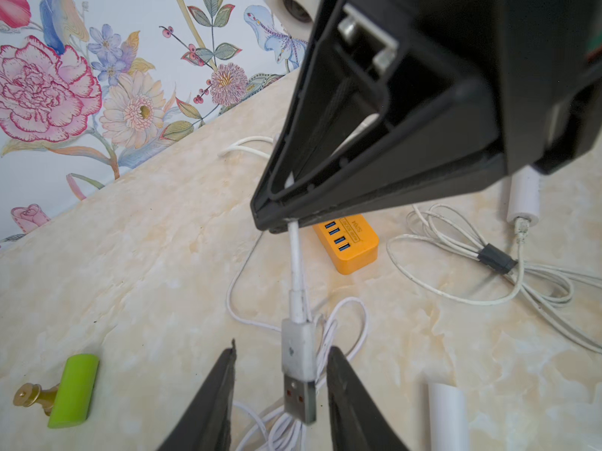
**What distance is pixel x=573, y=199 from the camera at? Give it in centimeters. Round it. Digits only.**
30

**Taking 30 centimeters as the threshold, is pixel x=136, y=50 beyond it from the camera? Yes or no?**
yes

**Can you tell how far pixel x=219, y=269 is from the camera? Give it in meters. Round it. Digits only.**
0.32

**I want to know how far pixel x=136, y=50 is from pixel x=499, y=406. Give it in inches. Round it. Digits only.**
25

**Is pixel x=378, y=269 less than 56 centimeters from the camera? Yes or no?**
yes

